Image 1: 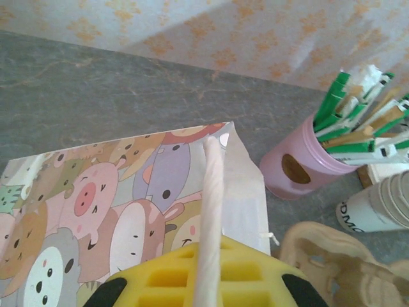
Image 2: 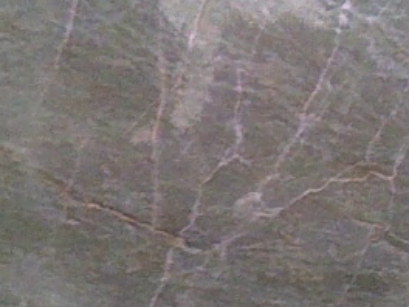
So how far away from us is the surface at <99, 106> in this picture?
8.5 cm

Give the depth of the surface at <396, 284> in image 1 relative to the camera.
27.6 cm

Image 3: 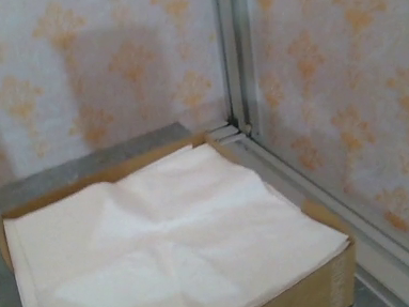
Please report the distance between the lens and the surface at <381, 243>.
36.5 cm

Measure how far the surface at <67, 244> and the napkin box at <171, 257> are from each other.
9.1 cm

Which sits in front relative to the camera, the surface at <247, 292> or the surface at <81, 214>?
the surface at <247, 292>

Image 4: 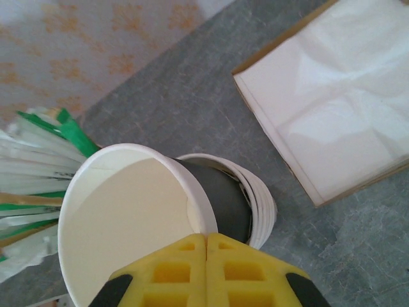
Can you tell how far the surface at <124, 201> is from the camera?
14.8 cm

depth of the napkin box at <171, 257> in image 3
29.4 cm

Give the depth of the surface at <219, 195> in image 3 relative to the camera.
34.6 cm

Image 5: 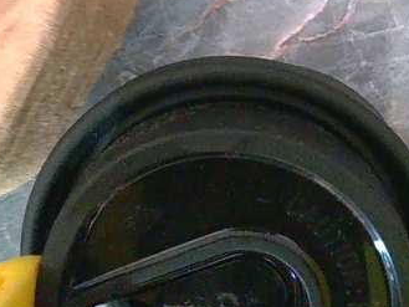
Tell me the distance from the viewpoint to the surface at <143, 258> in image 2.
9.2 cm

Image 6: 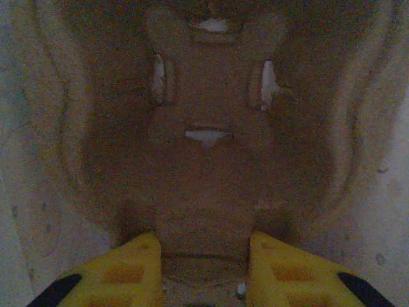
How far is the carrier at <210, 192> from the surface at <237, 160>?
2.5 cm

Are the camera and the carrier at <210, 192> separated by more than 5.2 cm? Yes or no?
yes

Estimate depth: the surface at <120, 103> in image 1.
46.7 cm

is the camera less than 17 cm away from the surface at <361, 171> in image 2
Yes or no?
yes

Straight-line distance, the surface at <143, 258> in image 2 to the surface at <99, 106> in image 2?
2.4 cm

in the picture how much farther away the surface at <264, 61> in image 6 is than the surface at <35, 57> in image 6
3.9 cm

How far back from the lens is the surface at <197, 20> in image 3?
54.7 cm

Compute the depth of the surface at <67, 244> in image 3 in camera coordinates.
32.5 cm

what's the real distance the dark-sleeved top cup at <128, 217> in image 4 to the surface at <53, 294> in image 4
45.5 cm

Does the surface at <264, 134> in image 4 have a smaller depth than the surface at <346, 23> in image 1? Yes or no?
yes

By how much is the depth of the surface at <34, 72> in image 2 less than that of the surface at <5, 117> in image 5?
2.1 cm

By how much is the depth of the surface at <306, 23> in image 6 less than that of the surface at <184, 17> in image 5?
7.3 cm

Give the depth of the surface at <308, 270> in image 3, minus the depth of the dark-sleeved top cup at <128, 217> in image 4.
10.9 cm

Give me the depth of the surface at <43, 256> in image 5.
8.9 cm

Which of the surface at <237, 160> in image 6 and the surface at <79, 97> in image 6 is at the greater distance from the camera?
the surface at <237, 160> in image 6

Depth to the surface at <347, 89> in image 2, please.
9.3 cm

